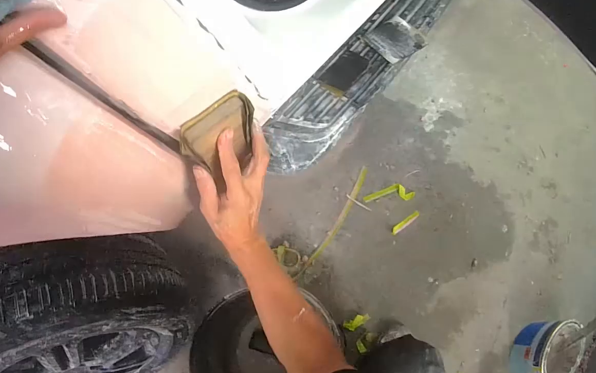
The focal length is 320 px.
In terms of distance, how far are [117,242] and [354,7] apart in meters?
0.66

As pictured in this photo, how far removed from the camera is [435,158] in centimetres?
93.7

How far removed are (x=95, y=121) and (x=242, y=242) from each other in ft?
0.80

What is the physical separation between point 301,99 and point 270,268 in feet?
1.25

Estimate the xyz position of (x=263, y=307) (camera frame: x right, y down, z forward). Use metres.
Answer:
(-0.041, 0.168, 0.418)

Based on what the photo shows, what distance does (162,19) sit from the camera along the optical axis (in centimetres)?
22.6

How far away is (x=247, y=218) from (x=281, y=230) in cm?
55.1

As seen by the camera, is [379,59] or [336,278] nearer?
[379,59]

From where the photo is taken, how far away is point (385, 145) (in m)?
1.00

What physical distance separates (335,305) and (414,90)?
73.7 centimetres

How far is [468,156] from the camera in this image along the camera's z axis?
0.91 m

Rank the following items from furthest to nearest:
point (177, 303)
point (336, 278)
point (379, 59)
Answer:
point (336, 278)
point (379, 59)
point (177, 303)

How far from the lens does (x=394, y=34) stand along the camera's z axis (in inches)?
26.00

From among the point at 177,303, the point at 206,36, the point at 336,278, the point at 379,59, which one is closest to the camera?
the point at 206,36

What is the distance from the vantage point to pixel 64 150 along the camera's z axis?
0.716 feet

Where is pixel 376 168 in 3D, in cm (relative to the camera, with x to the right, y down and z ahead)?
(25.0, -5.3, 97.1)

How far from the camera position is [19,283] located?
1.018 feet

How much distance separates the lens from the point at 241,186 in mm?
373

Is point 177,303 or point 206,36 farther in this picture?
point 177,303

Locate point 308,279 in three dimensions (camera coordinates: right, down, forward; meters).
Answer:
(0.039, 0.266, 0.886)

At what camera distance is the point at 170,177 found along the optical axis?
371 millimetres

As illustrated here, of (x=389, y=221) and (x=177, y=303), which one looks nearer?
(x=177, y=303)

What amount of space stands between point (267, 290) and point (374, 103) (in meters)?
0.81
